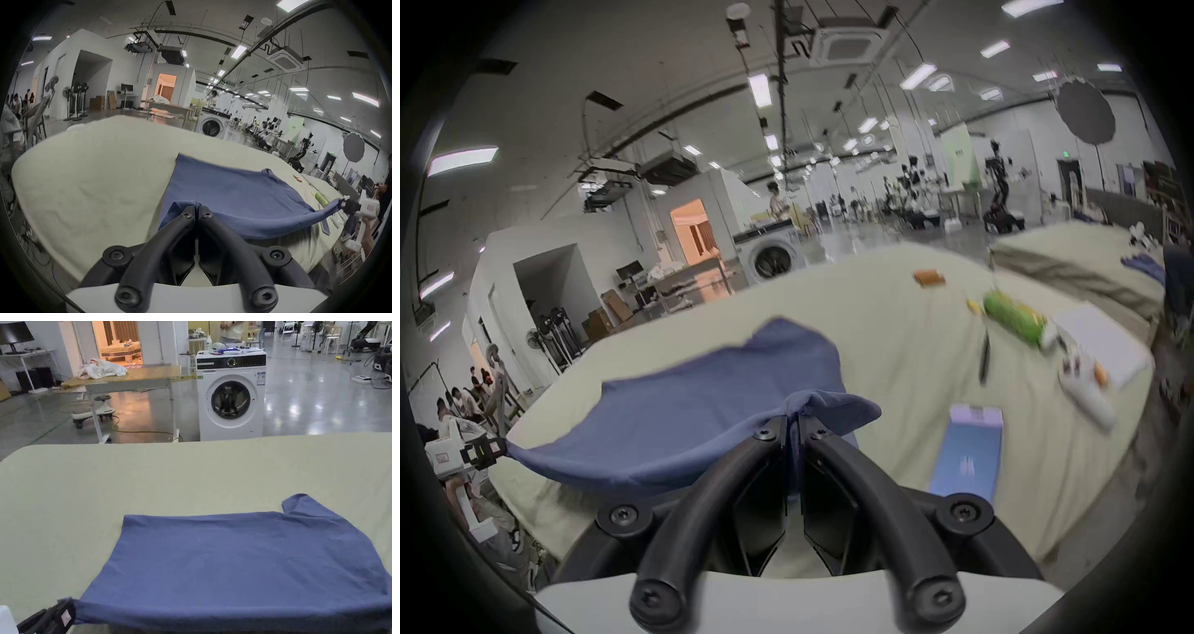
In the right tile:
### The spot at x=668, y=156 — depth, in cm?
431.0 cm

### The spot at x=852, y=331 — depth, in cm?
48.7 cm

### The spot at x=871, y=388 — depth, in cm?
32.5 cm

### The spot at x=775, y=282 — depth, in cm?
103.8 cm

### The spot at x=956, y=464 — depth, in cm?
17.4 cm

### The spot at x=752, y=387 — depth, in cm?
39.9 cm

